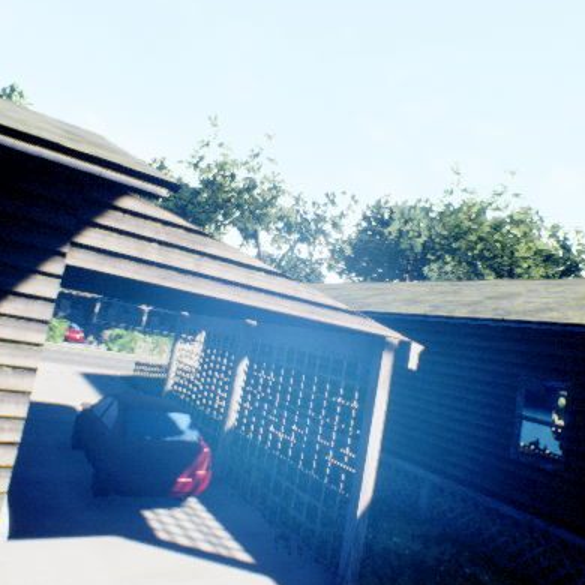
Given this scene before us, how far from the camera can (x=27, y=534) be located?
700 cm

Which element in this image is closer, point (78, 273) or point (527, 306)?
point (78, 273)

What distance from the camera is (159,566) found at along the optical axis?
6.80m

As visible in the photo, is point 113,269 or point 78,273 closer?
point 113,269

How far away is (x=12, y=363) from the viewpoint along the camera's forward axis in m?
4.64

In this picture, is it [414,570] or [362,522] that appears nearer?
[362,522]

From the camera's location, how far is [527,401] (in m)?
19.7

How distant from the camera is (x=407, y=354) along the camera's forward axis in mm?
7356

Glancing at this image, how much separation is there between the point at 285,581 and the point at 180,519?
238 cm

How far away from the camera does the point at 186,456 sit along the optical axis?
8.88 metres

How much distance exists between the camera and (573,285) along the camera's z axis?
41.0ft

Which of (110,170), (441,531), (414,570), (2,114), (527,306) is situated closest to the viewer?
(110,170)

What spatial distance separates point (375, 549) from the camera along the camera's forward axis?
8.77 m

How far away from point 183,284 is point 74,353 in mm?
31314

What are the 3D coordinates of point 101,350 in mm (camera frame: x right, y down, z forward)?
(-15097, 4563, 38475)

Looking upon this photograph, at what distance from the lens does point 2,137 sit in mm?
3520

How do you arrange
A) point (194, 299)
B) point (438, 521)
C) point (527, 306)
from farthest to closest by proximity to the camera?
point (438, 521) → point (527, 306) → point (194, 299)

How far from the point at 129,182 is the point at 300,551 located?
22.0 feet

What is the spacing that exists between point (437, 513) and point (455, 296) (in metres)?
5.47

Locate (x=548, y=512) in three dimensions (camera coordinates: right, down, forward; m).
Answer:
(4.57, 3.91, 8.58)

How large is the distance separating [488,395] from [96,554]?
7705mm

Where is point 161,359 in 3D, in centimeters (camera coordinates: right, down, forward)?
(-1093, 558, 4059)

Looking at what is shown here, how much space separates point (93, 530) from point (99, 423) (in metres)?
2.73
